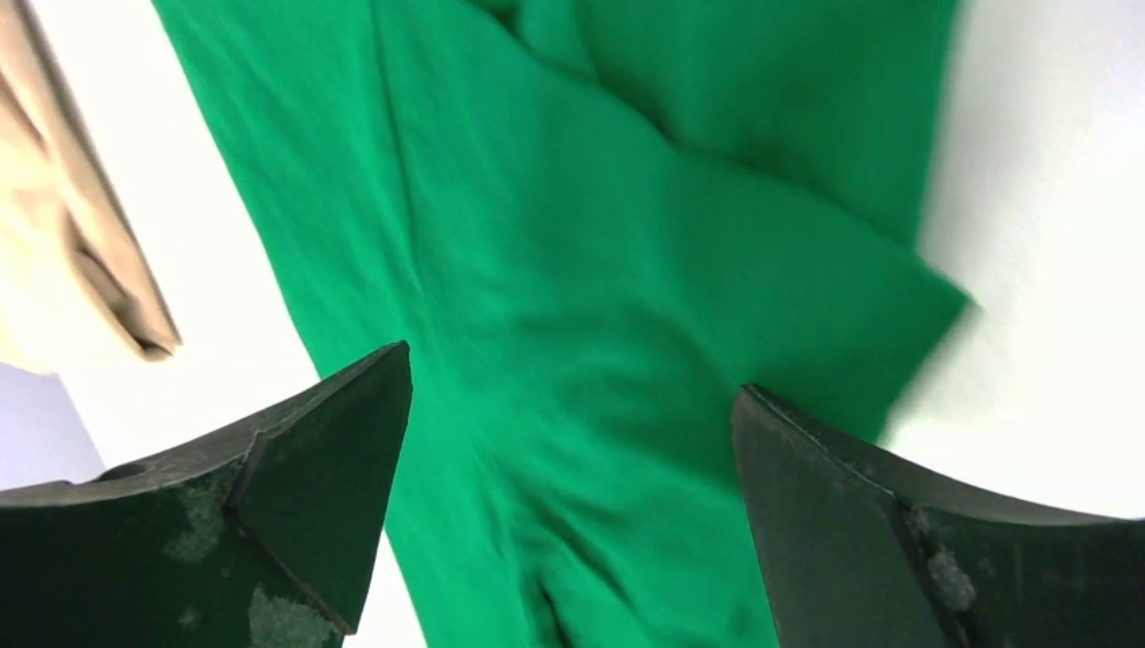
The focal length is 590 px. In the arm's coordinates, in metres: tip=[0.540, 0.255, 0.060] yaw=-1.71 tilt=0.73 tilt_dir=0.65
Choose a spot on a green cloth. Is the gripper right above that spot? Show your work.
Green cloth: at (609, 269)
Going straight down, the gripper lands at: (606, 360)
Gap right in the picture ≈ -0.001 m
Gap up in the picture ≈ 0.026 m
Picture right, in the arm's axes = (cos(yaw), sin(yaw)) = (cos(-1.71), sin(-1.71)) = (-0.139, -0.990)
Picture up, in the arm's axes = (-sin(yaw), cos(yaw)) = (0.990, -0.139)
Move = gap right × picture right + gap up × picture up = -0.001 × (-0.139, -0.990) + 0.026 × (0.990, -0.139) = (0.026, -0.003) m
New position = tip + move = (0.540, 0.255) + (0.026, -0.003) = (0.566, 0.252) m
Distance to move = √(0.026² + (-0.003)²) = 0.026 m
Lined up (within 0.02 m)? 0.026 ≥ 0.02, so no
